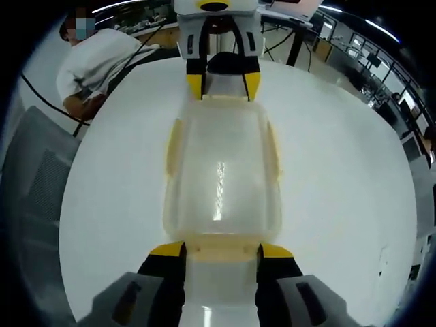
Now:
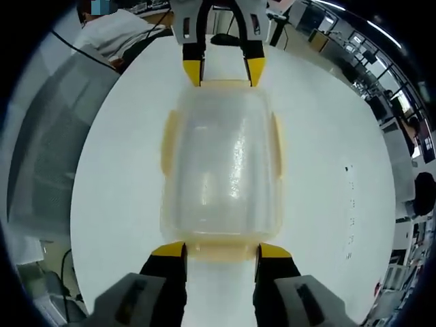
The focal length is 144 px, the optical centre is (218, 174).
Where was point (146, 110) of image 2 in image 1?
[105, 248]
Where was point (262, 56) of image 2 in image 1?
moved
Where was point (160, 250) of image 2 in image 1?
on the gripper
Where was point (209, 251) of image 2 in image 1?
moved
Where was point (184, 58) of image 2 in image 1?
moved
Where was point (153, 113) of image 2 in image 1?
[115, 260]
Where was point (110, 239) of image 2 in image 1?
out of view
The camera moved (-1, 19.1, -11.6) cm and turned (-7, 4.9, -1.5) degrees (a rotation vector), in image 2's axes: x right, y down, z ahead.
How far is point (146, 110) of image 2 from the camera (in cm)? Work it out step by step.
Same point in image 1: (105, 248)
Lens distortion: too large to triangulate
Estimated depth ≈ 22.5 cm
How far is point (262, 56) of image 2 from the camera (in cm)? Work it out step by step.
Same point in image 1: it moved, so can't triangulate
Estimated depth ≈ 11.3 cm
